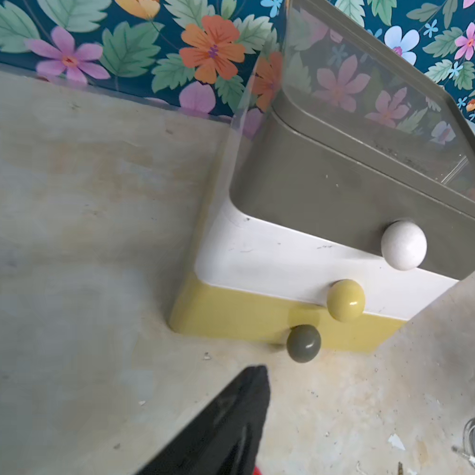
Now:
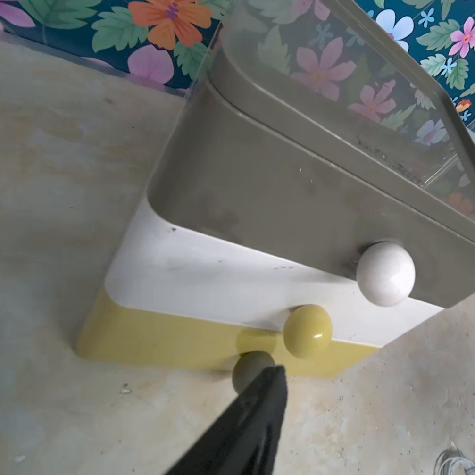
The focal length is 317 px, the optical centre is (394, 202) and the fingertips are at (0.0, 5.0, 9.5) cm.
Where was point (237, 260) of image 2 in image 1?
[291, 242]
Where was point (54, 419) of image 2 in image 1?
[160, 376]
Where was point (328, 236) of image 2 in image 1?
[357, 220]
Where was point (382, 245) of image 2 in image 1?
[399, 223]
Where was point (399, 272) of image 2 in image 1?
[413, 241]
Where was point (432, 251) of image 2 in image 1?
[442, 228]
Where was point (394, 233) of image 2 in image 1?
[409, 213]
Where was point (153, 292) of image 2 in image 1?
[230, 272]
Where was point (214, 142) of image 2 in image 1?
[277, 154]
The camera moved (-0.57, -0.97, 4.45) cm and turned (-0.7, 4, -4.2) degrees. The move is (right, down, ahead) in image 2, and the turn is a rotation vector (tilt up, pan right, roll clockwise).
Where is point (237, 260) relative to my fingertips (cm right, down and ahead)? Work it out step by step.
In image 1: (291, 242)
Lens distortion: small
With the camera's turn undone = (291, 242) rotated by (0.7, -4, 4.2) degrees = (263, 230)
Disparity in y = 230 - 260 = -30 px
Pixels from centre = 230 - 202 = 28 px
Depth = (focal length * move down - pixels from centre * move ahead) / disparity = (317 * (-0.97) - 28 * 4.45) / (-30) = (-307.49 - 124.6) / (-30) = -432.09 / (-30) = 14.4 cm
Right of the camera ~ -7.2 cm
Down from the camera ~ 2.5 cm
Offset = (right, down, depth) - fingertips = (-7.2, 2.5, 14.4) - (0.0, 5.0, 9.5) = (-7.2, -2.5, 4.9) cm
Would the fingertips close on that exact spot? no
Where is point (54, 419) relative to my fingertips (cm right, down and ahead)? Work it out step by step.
In image 1: (160, 376)
Lens distortion: small
With the camera's turn undone = (160, 376) rotated by (0.7, -4, 4.2) degrees = (113, 362)
Disparity in x = 113 - 54 = 59 px
Pixels from centre = 113 - 394 = -281 px
Depth = (focal length * move right - pixels from centre * move ahead) / disparity = (317 * (-0.57) - (-281) * 4.45) / 59 = (-180.69 - (-1250.45)) / 59 = 1069.76 / 59 = 18.1 cm
Right of the camera ~ -19.6 cm
Down from the camera ~ 11.7 cm
Offset = (right, down, depth) - fingertips = (-19.6, 11.7, 18.1) - (0.0, 5.0, 9.5) = (-19.6, 6.7, 8.6) cm
Would the fingertips close on that exact spot? no
